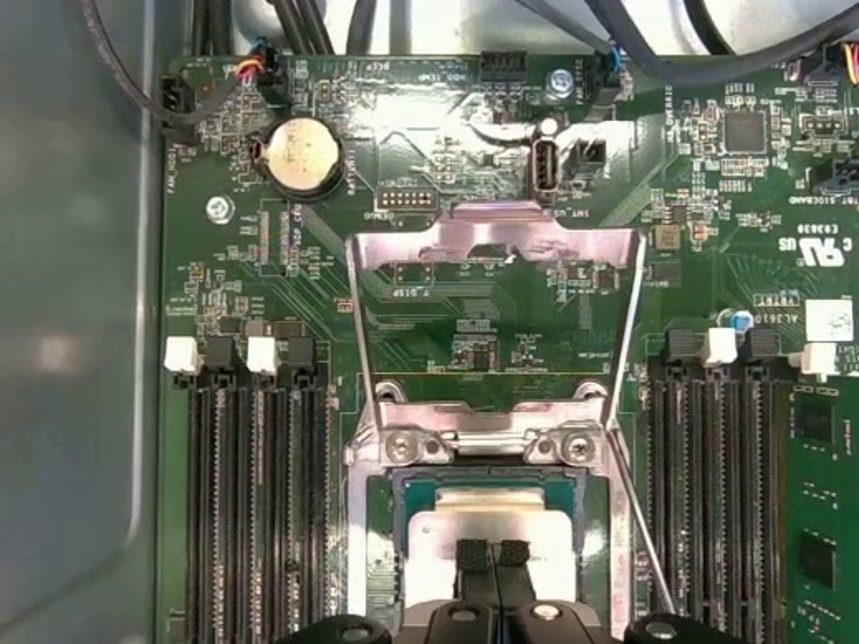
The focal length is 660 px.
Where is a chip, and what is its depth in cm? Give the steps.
Position in the image: (745, 124)
Endpoints: (724, 132), (765, 132)
Size in the image = 765 - 724 = 41 px
Actual size ≈ 1.2 cm
Distance from the camera = focal length · actual size / size in the image = 660 · 1.2 / 41 = 19.3 cm
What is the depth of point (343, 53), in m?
0.199
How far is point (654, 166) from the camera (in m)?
0.182
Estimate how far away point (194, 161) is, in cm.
18.2
